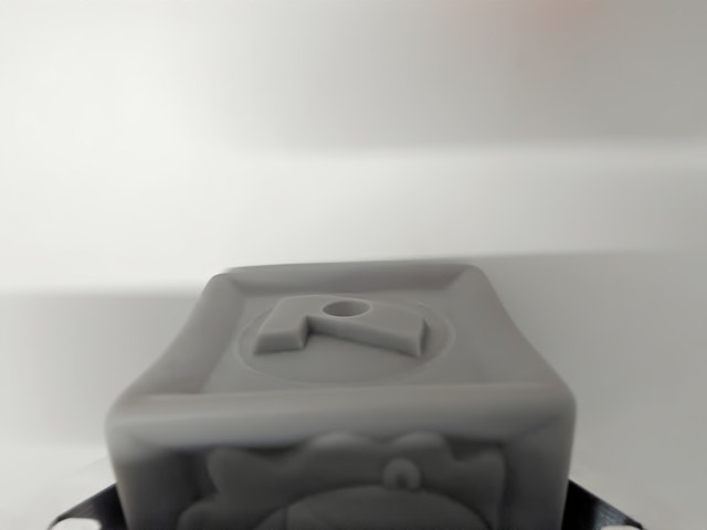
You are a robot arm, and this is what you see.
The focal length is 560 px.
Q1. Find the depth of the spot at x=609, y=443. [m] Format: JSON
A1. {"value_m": 0.126}

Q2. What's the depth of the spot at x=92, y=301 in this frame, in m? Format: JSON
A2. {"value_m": 0.116}

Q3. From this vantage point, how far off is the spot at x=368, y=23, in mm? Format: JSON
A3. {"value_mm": 101}

